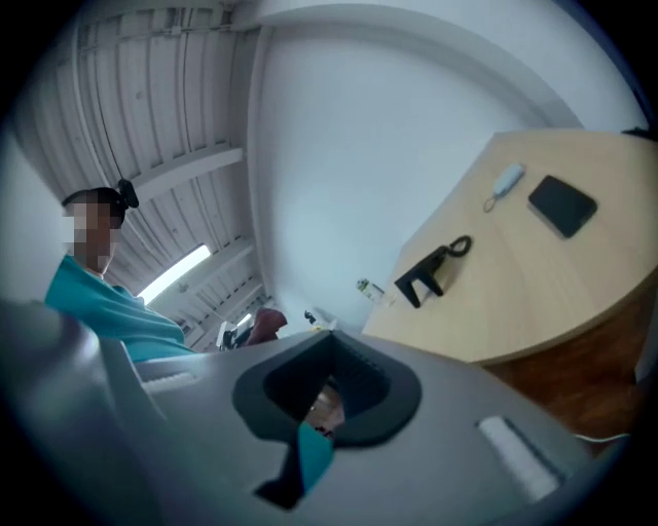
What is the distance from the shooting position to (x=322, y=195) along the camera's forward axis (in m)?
1.323

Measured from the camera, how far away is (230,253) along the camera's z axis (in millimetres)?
2321

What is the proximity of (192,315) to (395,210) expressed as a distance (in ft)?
12.781

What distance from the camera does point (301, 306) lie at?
11.848 ft

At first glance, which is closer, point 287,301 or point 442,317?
point 442,317

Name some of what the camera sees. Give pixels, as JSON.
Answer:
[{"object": "phone", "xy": [562, 205]}]

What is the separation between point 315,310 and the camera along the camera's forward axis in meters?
3.272

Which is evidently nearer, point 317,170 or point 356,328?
point 317,170

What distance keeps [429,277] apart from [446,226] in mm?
377

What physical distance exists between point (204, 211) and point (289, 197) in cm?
116.2

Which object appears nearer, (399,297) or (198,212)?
(399,297)

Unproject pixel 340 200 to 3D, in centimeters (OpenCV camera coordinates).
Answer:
(8.1, -48.0, 125.0)

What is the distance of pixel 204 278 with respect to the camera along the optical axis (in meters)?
1.976

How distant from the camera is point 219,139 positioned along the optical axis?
3.898ft

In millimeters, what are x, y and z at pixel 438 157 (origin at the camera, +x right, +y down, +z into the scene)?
(605, -567, 682)

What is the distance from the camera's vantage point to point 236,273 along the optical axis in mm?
3118

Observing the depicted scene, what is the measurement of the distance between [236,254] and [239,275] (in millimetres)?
1133

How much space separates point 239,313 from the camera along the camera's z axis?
4296 mm
